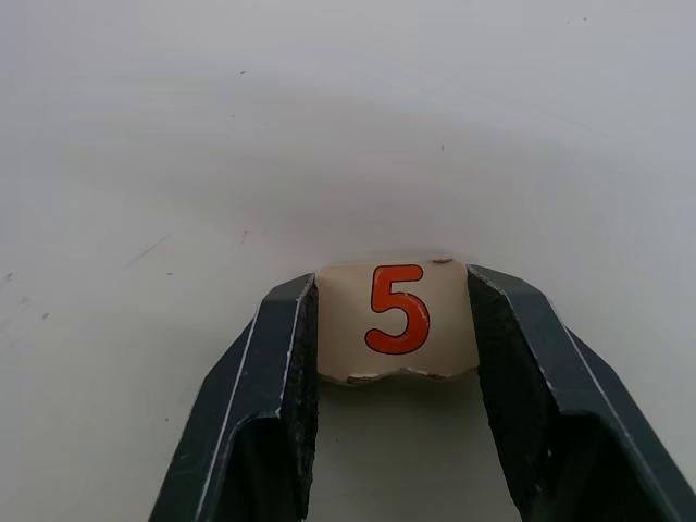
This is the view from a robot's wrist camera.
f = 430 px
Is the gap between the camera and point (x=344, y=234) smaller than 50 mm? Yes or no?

No

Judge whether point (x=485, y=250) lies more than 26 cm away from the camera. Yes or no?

No

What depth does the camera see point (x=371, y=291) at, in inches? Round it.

4 in

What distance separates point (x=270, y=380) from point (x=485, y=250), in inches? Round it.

3 in

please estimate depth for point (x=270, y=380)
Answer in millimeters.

63 mm

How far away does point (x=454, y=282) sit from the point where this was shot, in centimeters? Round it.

10 cm

